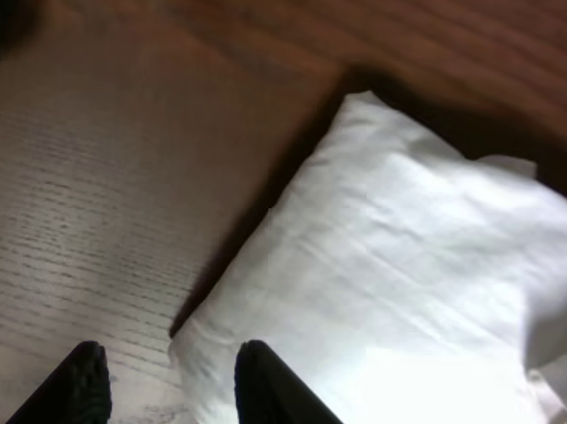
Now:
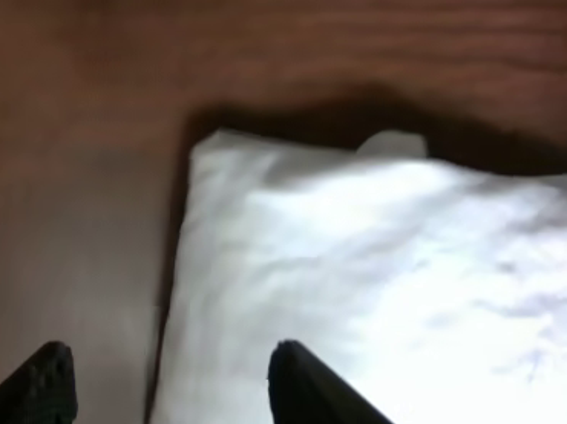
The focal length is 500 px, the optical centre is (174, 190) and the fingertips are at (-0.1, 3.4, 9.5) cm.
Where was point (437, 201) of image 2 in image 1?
[550, 230]
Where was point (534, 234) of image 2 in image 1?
out of view
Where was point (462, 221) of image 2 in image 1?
[562, 256]
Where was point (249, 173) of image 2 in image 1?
[397, 137]
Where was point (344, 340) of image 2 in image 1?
[417, 315]
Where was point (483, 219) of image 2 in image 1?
out of view
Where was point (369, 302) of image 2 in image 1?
[453, 291]
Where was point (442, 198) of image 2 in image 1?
[555, 229]
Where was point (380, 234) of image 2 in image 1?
[486, 238]
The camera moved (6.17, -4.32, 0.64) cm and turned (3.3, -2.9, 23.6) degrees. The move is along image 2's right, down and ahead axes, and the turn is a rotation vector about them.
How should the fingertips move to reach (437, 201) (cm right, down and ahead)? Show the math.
Match in image 1: (550, 230)
Lens distortion: small
With the camera's turn undone = (550, 230) rotated by (-3.3, 2.9, -23.6) degrees = (579, 95)
Shift in x = 579 - 437 = 142 px
Pixels from centre = 579 - 174 = 405 px
Depth = (focal length * move right - pixels from centre * move ahead) / shift = (500 * 6.17 - 405 * 0.64) / 142 = (3085 - 259.2) / 142 = 2825.8 / 142 = 19.9 cm
Right of the camera = (x - centre x) * depth / focal length = (437 - 174) * 19.9 / 500 = 10.5 cm
Down from the camera = (y - centre y) * depth / focal length = (201 - 190) * 19.9 / 500 = 0.4 cm
From the fingertips = (right, down, depth) - fingertips = (10.5, 0.4, 19.9) - (-0.1, 3.4, 9.5) = (10.6, -3.0, 10.4) cm
Between the fingers? no
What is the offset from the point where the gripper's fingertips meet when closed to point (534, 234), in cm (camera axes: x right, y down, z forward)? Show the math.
Match in image 1: out of view, so can't triangulate
Estimated depth ≈ 19.5 cm
Right of the camera ≈ 14.2 cm
Down from the camera ≈ 1.8 cm
From the fingertips = (right, down, depth) - fingertips = (14.2, 1.8, 19.5) - (-0.1, 3.4, 9.5) = (14.3, -1.6, 10.0) cm
Between the fingers? no
